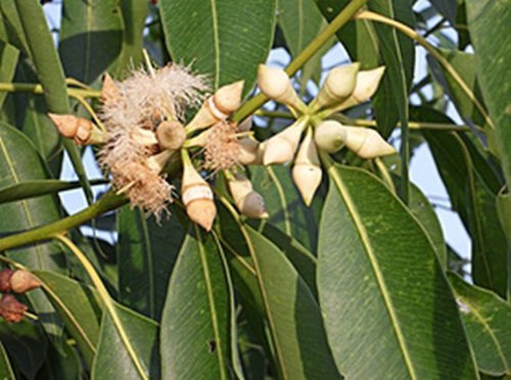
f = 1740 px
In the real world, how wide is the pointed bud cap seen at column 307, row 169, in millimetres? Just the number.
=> 8
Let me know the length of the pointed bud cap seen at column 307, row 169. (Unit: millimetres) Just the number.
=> 22
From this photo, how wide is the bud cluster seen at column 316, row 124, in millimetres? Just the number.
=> 48
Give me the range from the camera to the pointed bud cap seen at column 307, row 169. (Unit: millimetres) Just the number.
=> 498
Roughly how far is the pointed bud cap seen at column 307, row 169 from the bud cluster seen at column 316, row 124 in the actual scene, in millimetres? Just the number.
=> 15
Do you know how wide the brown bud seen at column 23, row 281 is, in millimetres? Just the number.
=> 7
